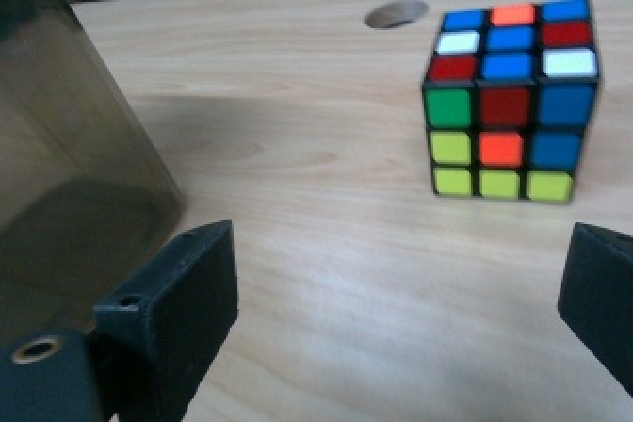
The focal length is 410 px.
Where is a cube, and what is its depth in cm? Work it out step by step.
Pixel: (509, 100)
Edges: (424, 101), (596, 101)
Size in the image = 596 − 424 = 172 px
Real size ≈ 5.5 cm
Distance = focal length × real size ÷ size in the image = 410 × 5.5 ÷ 172 = 13.1 cm
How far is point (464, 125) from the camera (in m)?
0.150
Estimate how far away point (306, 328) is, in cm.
15.6
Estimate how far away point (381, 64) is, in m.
0.272
